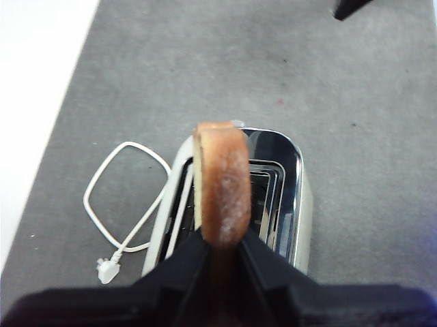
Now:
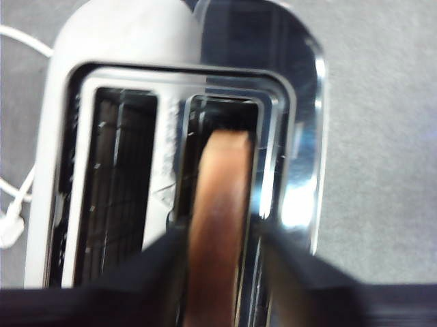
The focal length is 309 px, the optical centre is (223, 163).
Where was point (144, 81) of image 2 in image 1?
hidden
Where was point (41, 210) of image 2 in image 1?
[161, 222]
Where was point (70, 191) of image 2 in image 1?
[176, 215]
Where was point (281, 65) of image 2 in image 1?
[280, 159]
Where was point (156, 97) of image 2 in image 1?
hidden
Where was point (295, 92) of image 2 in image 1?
[285, 170]
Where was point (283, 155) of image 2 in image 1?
[279, 199]
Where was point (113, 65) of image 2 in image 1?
hidden
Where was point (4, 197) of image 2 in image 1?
[110, 246]
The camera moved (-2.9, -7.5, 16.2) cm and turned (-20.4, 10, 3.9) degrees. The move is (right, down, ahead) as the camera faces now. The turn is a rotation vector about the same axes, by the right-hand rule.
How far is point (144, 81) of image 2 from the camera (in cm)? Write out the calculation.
In image 1: hidden, so can't triangulate
Depth by eye ~ 16.7 cm
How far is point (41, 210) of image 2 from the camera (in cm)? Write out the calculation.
In image 1: (161, 222)
Lens distortion: small
With the camera's turn undone = (161, 222) rotated by (20.4, -10, -3.9) degrees = (103, 117)
Shift in y = 117 - 210 = -93 px
Pixels from centre = 117 - 163 = -46 px
Depth = (focal length * move down - pixels from centre * move ahead) / shift = (309 * (-7.5) - (-46) * 16.2) / (-93) = (-2317.5 - (-745.2)) / (-93) = -1572.3 / (-93) = 16.9 cm
